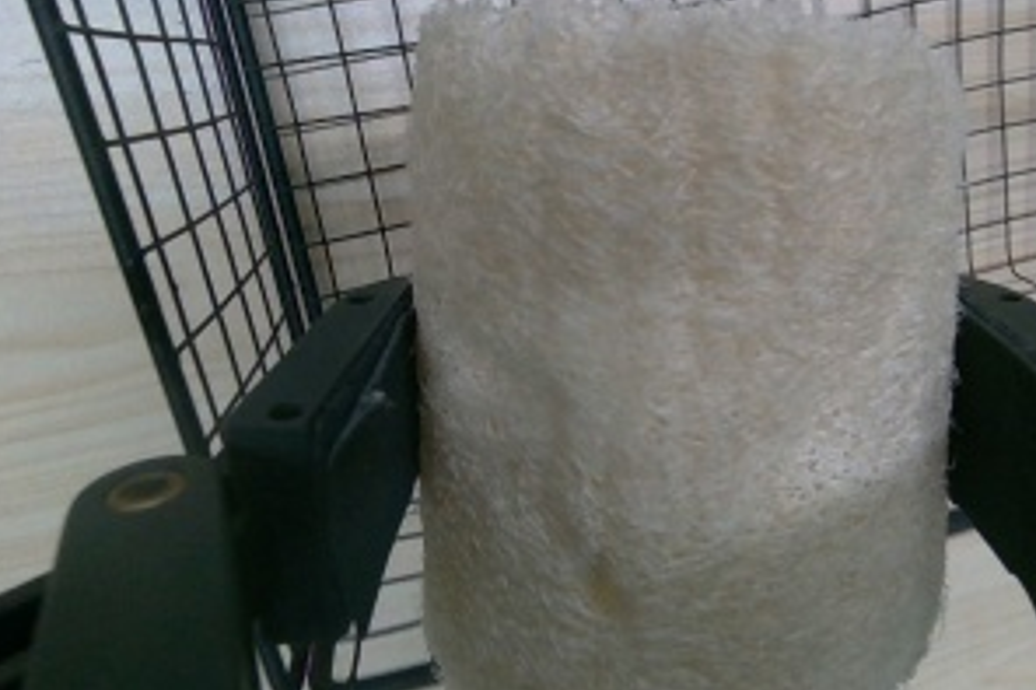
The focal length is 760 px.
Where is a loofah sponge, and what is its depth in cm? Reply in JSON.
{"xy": [687, 162], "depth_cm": 6.7}
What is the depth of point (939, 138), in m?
0.07
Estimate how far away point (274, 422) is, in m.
0.07
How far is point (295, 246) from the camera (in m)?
0.17
